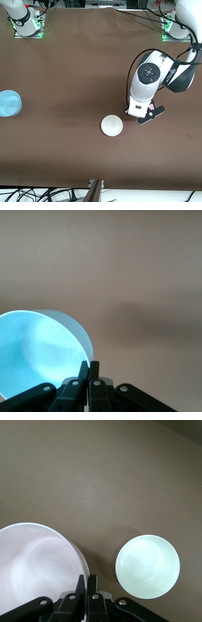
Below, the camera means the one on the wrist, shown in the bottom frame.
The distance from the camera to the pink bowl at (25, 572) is nineteen centimetres.
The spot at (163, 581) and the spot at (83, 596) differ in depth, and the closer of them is the spot at (83, 596).
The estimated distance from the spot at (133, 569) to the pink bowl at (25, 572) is twenty-two centimetres.
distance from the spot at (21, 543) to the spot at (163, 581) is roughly twenty-eight centimetres
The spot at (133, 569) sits thirty-four centimetres from the camera.
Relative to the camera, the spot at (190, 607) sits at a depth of thirty-five centimetres.
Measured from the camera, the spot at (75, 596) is twelve centimetres away.
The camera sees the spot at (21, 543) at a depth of eighteen centimetres.
